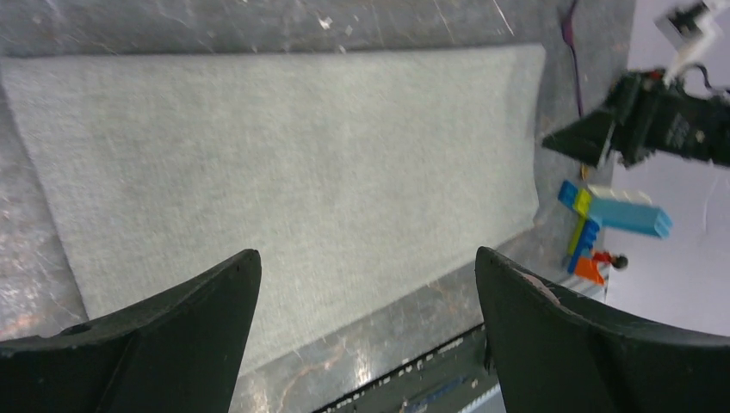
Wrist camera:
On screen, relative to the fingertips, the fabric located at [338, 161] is higher.
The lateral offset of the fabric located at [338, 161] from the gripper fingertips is 0.025 metres to the left.
